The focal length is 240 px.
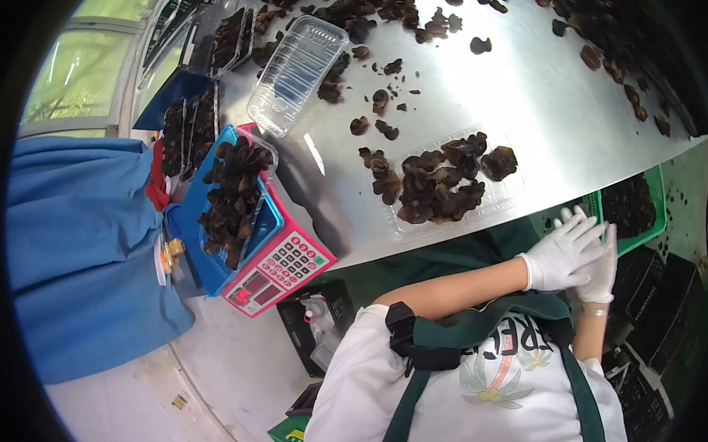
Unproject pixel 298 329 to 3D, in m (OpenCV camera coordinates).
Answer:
(-0.369, 0.699, 1.394)

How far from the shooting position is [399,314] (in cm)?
24.6

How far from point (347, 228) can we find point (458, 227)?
8.50 inches

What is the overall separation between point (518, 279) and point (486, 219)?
0.103 m

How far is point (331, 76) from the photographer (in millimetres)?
377

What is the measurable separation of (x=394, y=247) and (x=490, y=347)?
216mm

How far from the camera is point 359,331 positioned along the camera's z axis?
260 millimetres

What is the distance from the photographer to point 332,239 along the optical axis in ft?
1.438

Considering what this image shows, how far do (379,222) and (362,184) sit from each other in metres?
0.068

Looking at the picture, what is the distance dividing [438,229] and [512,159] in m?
0.152

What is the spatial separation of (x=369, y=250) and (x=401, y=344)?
0.606 feet

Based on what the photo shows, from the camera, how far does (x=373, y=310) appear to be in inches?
11.50

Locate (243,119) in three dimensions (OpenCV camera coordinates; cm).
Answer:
(-26.5, -24.2, 48.2)

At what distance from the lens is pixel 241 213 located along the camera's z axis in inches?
12.25

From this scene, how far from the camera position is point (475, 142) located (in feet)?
0.940

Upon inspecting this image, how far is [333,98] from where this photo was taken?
0.379 metres

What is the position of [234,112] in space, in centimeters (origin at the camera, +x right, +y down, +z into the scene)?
(-30.5, -27.4, 49.8)

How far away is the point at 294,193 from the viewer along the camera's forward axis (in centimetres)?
45.3

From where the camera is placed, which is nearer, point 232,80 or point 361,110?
point 361,110
